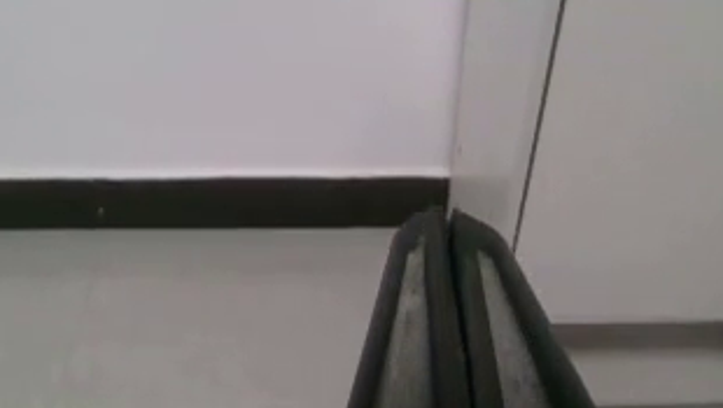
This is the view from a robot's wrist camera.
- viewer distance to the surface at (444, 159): 79.7 centimeters.
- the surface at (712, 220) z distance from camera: 52.3 centimeters.
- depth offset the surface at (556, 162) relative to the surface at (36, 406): -19.0 centimeters.
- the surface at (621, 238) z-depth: 53.2 centimeters.
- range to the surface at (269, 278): 78.5 centimeters.
